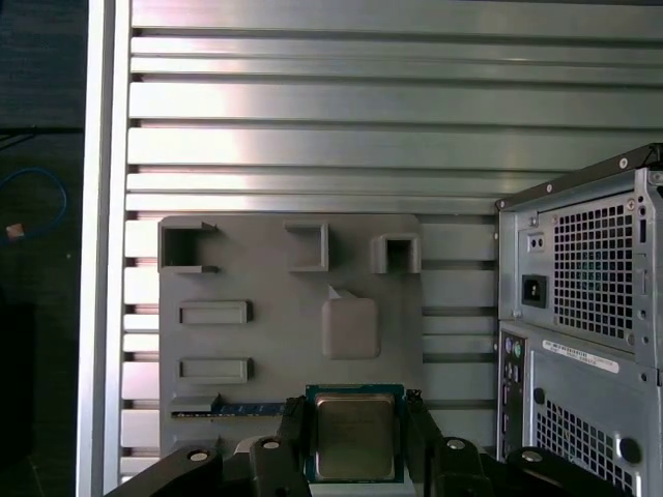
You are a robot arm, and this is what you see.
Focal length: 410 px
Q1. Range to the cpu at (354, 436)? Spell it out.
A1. fifteen centimetres

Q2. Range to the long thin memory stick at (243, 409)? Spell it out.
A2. thirty-three centimetres

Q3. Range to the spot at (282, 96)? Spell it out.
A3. thirty-five centimetres

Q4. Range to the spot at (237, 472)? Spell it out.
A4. ten centimetres

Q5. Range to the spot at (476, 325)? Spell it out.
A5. thirty-five centimetres

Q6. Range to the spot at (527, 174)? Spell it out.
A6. thirty-six centimetres

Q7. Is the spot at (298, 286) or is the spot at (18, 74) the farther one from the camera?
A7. the spot at (18, 74)

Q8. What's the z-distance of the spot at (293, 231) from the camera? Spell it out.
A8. thirty-three centimetres

